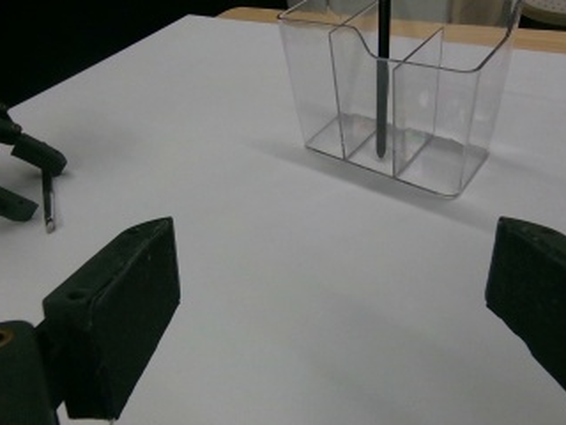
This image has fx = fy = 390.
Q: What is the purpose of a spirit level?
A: A spirit level is used to determine whether a surface is perfectly horizontal or vertical.
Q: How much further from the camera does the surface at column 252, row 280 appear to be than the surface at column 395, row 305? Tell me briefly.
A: Depth difference is 3.1 cm.
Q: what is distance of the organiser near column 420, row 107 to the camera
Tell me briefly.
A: Close to 20.7 cm.
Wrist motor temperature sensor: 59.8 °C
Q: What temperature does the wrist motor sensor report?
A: The wrist motor sensor reports a temperature of 59.8 °C.
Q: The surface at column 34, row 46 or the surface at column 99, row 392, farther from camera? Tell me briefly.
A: The surface at column 34, row 46, it's more distant.
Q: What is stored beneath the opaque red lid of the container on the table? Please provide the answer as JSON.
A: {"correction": "The container is neither opaque nor red, and it has no lid; it is clear and open at the top."}
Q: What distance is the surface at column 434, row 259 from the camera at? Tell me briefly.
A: About 20.9 cm.
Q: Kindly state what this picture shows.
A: The picture shows a robot gripper's view of a white surface bearing a transparent compartmented container that holds a slim black object.
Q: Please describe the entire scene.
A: A clear, divided container stands on a white surface, with a slim black object upright inside it. The dark jaws of a gripper are visible in the foreground on both sides, and part of another dark mechanism holding a thin object appears at the left edge. The background is dark at the upper left, with a strip of light brown wood along the far edge of the surface.
